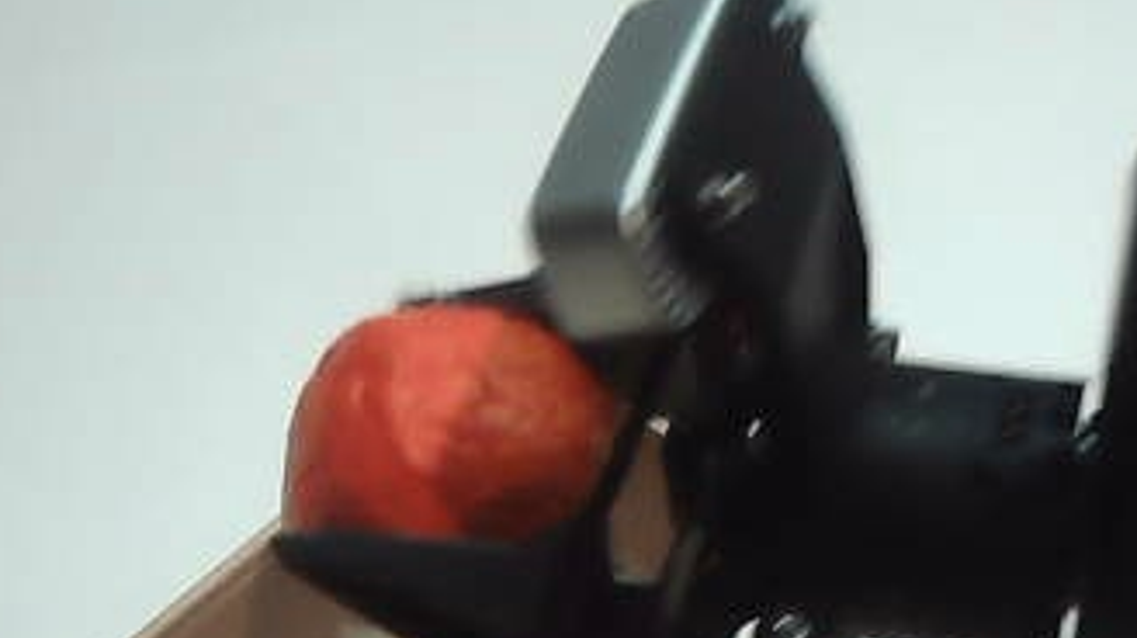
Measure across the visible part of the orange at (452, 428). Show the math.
Actual size ≈ 5.2 cm
Edges: (446, 540), (460, 301)
Size in the image = sqrt((460 - 446)^2 + (540 - 301)^2) = 239 px
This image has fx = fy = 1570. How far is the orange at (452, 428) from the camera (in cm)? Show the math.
Depth = focal length * actual size / size in the image = 1570 * 5.2 / 239 = 34.2 cm
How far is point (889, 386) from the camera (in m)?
0.297
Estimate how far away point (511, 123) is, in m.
0.577
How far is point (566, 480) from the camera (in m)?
0.317
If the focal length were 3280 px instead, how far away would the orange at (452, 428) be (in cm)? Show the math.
Depth = focal length * actual size / size in the image = 3280 * 5.2 / 239 = 71.4 cm
